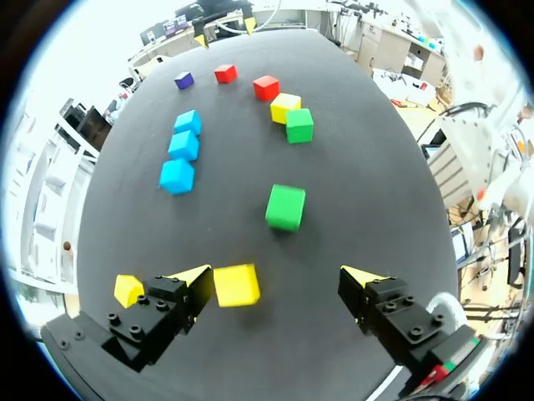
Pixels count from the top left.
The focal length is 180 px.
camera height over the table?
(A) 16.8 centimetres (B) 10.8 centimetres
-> (A) 16.8 centimetres
